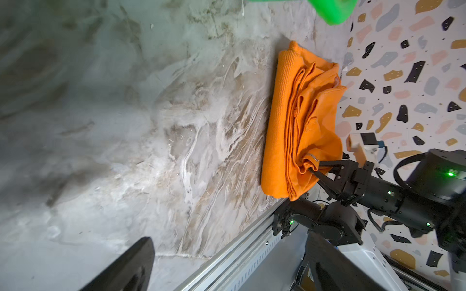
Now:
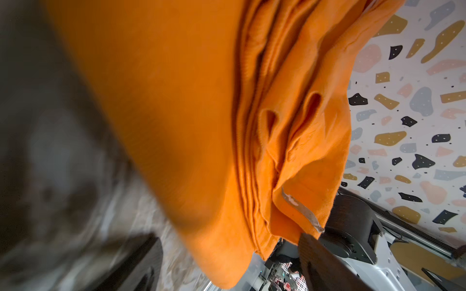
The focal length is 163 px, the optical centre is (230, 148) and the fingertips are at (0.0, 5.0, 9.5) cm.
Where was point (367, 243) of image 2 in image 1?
[354, 228]
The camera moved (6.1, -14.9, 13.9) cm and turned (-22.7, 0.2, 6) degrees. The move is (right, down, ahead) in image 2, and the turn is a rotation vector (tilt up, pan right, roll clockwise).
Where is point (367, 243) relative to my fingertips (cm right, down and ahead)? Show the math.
Same point in image 1: (354, 228)
Lens distortion: small
Without the rotation = (354, 228) rotated by (22.7, -0.2, -6) degrees = (346, 146)
Disparity in y = 146 - 243 = -97 px
Pixels from centre = 146 - 148 = -2 px
Depth = (focal length * move down - pixels from centre * move ahead) / disparity = (163 * (-14.9) - (-2) * 13.9) / (-97) = (-2428.7 - (-27.8)) / (-97) = -2400.9 / (-97) = 24.8 cm
Right of the camera ≈ 20.9 cm
Down from the camera ≈ 13.6 cm
Offset = (right, down, depth) - fingertips = (20.9, 13.6, 24.8) - (0.0, 5.0, 9.5) = (20.9, 8.6, 15.3) cm
Would closing now pinch that exact spot? no
